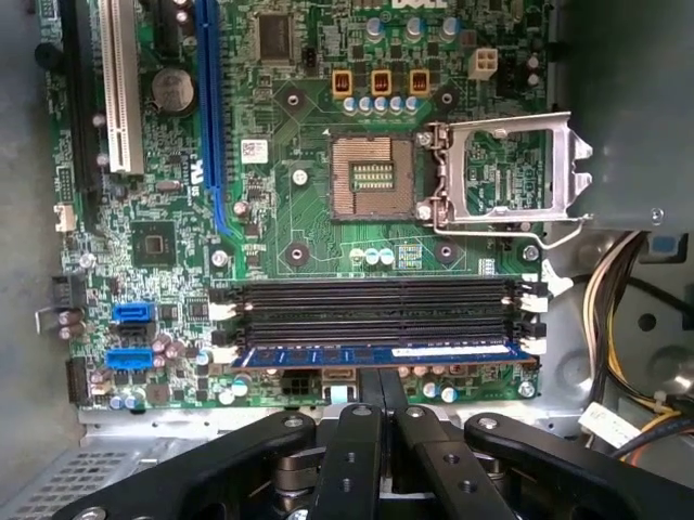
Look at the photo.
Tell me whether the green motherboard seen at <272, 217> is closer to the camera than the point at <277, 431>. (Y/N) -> N
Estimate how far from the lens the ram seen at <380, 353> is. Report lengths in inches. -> The depth is 8.0 in.
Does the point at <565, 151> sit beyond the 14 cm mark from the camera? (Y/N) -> Y
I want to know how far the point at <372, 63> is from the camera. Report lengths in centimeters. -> It's roughly 20.7 cm from the lens.
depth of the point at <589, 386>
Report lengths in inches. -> The depth is 9.4 in.
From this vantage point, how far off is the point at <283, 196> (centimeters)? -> I'd say 21.4 cm.
